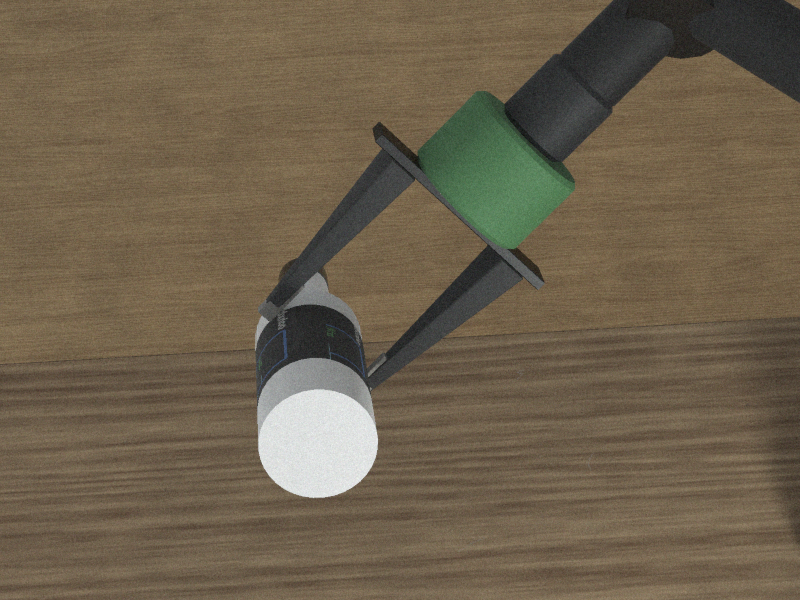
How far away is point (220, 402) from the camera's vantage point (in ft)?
4.01

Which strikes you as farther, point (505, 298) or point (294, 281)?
point (505, 298)

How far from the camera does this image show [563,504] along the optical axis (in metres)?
1.19

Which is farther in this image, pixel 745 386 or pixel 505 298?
pixel 505 298

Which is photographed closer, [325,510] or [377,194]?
[377,194]

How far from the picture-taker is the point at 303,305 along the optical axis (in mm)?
1093

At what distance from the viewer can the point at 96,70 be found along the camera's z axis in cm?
213.9

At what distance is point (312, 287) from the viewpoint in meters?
1.16

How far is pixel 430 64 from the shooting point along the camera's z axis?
2.14 meters

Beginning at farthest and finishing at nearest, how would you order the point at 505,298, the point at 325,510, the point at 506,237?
1. the point at 505,298
2. the point at 325,510
3. the point at 506,237

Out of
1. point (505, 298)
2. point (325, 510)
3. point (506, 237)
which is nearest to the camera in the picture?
point (506, 237)

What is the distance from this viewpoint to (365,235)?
79.80 inches

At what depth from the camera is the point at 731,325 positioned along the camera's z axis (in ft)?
4.09

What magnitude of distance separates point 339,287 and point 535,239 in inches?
8.10

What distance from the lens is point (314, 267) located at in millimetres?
1079

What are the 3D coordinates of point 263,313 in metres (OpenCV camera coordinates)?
(-0.075, 0.007, 1.091)

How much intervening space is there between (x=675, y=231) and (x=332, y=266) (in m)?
0.35

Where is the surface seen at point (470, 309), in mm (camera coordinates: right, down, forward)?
(39, 5, 1089)

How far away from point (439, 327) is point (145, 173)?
102.6 centimetres

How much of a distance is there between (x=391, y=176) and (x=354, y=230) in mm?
37

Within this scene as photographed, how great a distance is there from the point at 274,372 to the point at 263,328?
75mm

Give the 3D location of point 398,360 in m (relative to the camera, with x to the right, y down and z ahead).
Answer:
(-0.001, 0.034, 1.104)

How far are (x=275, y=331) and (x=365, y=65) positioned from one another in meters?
1.10
